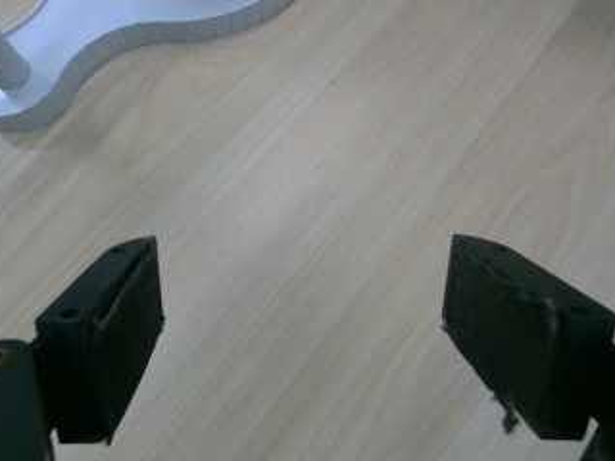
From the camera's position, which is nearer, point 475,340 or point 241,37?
point 475,340

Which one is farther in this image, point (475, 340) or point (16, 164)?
point (16, 164)

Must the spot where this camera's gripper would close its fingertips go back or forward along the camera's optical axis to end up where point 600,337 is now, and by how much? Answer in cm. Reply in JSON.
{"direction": "back", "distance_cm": 4.7}

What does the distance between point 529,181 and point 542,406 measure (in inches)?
6.65

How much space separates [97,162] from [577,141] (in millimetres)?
247

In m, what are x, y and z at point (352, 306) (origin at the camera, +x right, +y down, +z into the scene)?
(0.020, 0.034, 0.188)

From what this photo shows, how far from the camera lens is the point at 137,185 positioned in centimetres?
20.4

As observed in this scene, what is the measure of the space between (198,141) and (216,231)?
0.052 metres

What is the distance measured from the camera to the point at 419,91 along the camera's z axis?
231 millimetres

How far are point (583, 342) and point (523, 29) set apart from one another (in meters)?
0.242

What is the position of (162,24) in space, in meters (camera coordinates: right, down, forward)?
(-0.081, -0.116, 0.225)

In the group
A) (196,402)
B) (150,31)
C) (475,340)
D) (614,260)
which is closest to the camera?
(475,340)

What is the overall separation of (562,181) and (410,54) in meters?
0.104

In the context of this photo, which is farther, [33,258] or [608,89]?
[608,89]

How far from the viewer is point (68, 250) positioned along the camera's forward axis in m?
0.190

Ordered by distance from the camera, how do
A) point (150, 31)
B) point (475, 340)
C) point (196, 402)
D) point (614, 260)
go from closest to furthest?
point (475, 340)
point (196, 402)
point (614, 260)
point (150, 31)

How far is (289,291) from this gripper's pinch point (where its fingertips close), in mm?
80

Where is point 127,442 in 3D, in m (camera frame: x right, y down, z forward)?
(-0.074, 0.087, 0.163)

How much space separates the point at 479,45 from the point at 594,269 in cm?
13.5

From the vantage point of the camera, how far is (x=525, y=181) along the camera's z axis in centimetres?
21.5

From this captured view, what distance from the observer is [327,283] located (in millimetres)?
191

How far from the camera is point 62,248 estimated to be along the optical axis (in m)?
0.190

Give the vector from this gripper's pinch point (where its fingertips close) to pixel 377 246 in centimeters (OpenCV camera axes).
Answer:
(3.2, 0.1, 8.6)

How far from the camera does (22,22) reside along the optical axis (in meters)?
0.220

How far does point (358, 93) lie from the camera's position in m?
0.229

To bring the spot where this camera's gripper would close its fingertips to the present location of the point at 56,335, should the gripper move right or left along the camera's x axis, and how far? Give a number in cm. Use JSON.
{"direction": "left", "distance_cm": 3.9}

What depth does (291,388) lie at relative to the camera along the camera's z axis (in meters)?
0.175
